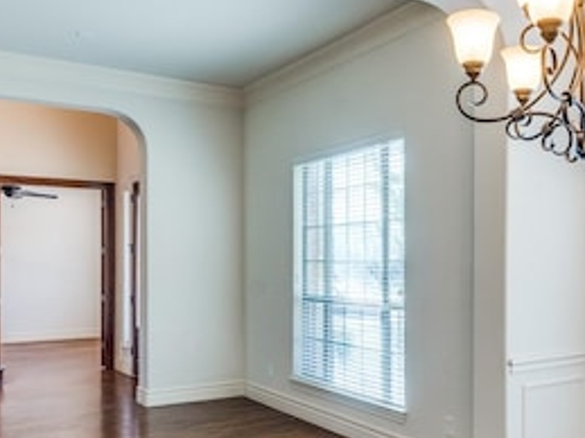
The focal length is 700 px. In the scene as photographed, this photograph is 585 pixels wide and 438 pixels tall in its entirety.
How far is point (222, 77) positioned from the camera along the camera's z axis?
7087mm

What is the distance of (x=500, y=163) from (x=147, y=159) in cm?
421

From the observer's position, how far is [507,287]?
147 inches

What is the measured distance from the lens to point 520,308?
374 cm

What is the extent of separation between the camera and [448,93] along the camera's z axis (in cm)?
452

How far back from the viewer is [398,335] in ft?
16.5

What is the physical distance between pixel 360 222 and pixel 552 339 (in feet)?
6.83

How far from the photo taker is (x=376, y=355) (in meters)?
5.28

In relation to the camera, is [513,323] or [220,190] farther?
[220,190]

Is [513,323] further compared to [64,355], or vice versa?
[64,355]

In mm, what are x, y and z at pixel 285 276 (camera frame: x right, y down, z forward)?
(-28, 542, 6653)

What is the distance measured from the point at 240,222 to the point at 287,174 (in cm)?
112

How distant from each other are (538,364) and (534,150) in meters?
1.22

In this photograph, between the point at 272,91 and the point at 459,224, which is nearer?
the point at 459,224

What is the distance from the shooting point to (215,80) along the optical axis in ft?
23.6

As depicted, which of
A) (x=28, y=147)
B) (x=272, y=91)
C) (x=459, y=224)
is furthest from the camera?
(x=28, y=147)

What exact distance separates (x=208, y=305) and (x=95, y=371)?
2853 millimetres

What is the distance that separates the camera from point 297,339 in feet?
21.1

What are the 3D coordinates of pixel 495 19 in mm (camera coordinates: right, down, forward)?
(695, -682, 2342)

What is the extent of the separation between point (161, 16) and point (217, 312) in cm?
315

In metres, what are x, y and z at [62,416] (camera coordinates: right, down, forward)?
(-2.00, 1.80, 6.83)

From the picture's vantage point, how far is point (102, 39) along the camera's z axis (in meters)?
5.99

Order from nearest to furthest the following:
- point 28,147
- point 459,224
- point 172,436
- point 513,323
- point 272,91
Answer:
point 513,323 < point 459,224 < point 172,436 < point 272,91 < point 28,147
